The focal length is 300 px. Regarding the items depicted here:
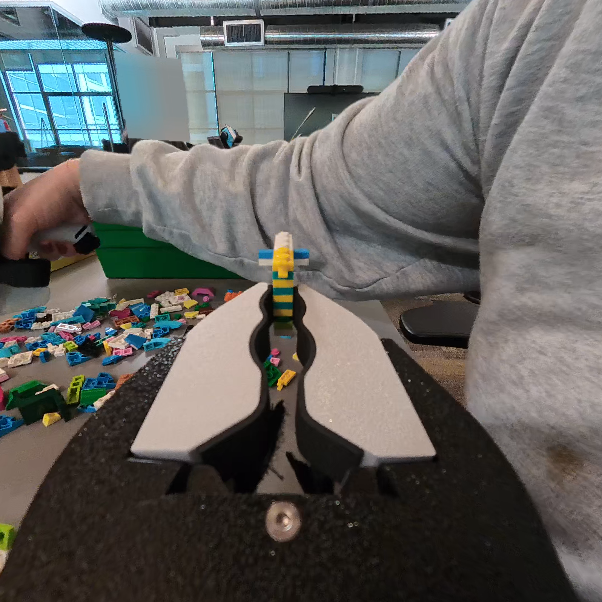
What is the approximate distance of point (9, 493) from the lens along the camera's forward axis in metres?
0.153

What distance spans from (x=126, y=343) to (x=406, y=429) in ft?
0.925

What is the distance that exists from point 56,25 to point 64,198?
572.6 cm

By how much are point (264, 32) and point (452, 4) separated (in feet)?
8.679

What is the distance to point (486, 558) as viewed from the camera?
0.047 m

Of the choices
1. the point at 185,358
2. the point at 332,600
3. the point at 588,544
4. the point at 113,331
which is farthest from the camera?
the point at 113,331

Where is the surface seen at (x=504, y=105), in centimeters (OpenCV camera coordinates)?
(11.4, -11.1, 18.6)

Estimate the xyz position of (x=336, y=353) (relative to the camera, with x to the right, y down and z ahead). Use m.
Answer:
(0.010, 0.016, 0.090)

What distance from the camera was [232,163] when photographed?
31.4 cm

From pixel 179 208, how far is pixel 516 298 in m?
0.281

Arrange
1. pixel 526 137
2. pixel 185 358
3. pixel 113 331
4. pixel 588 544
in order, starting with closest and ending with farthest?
pixel 185 358, pixel 588 544, pixel 526 137, pixel 113 331

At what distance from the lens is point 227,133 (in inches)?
88.58

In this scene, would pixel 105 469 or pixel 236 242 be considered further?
pixel 236 242

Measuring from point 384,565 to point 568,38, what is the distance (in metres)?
0.224

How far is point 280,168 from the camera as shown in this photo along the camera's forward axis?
316mm

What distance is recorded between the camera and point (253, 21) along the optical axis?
15.727 ft

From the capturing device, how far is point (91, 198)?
277 millimetres

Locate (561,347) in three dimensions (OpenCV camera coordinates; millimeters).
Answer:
(118, 22, 148)

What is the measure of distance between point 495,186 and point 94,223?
465 millimetres

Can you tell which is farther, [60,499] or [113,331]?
[113,331]

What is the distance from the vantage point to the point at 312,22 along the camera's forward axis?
488.7 centimetres

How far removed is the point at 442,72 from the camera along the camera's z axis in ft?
0.744

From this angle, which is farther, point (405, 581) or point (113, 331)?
point (113, 331)
